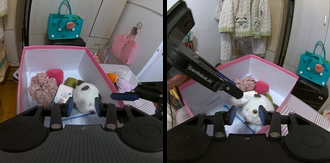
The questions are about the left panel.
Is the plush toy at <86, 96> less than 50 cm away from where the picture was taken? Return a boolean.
True
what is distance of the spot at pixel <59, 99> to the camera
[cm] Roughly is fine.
Maybe 23 cm.
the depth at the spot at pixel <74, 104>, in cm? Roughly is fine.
The depth is 24 cm.
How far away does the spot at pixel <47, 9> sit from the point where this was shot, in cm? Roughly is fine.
Maybe 61 cm.
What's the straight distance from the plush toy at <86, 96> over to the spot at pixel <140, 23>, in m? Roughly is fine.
Straight line: 1.05 m.
